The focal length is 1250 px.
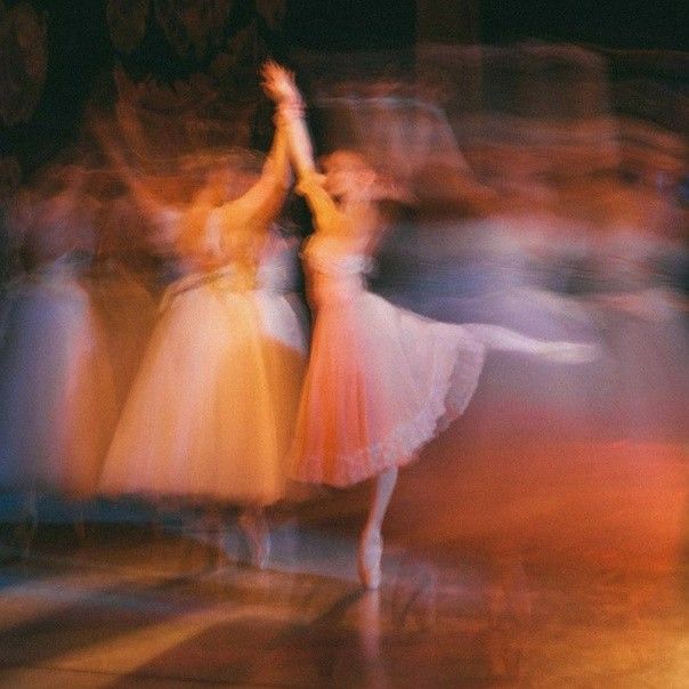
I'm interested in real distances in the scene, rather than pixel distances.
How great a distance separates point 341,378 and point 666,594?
1.68 meters

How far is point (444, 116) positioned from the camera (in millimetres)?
6457

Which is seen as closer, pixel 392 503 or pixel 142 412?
pixel 142 412

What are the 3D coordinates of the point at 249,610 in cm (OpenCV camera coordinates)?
(-39, 110, 516)

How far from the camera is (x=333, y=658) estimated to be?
444 cm

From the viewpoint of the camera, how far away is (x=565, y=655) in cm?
445

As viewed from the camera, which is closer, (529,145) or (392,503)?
(529,145)

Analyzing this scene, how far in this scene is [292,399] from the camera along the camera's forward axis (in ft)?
19.7

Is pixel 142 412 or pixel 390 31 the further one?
pixel 390 31

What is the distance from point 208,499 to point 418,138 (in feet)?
6.89

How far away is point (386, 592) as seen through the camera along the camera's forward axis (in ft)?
17.9

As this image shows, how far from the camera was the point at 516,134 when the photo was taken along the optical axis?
21.7ft

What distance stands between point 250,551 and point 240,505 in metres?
0.30

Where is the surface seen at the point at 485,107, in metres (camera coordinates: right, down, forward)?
(0.75, -1.26, 6.68)

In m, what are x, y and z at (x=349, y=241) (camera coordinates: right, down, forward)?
(0.02, -0.45, 5.45)

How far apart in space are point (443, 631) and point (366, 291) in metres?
1.55

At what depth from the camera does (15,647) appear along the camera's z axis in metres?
4.57

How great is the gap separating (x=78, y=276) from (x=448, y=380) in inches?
81.6

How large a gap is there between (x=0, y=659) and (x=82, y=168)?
9.83ft

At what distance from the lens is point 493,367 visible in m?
7.32

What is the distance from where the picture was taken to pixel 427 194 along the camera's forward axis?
266 inches
